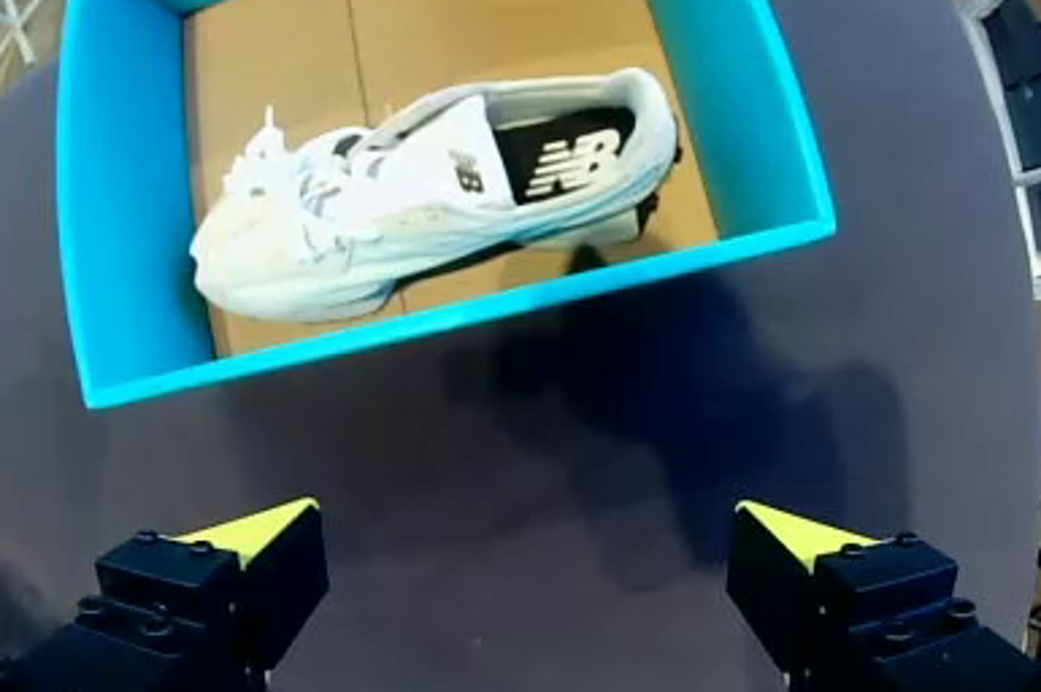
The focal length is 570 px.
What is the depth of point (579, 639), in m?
0.362
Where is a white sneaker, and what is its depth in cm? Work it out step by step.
Position in the image: (315, 233)
Edges: (418, 102), (447, 267)
Span in pixels = √((447 − 418)² + (267 − 102)²) = 168 px
Real span ≈ 8.3 cm
Distance from the camera = focal length × real span / span in pixels = 570 × 8.3 / 168 = 28.2 cm
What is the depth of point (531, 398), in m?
0.363
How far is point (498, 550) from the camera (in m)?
0.362
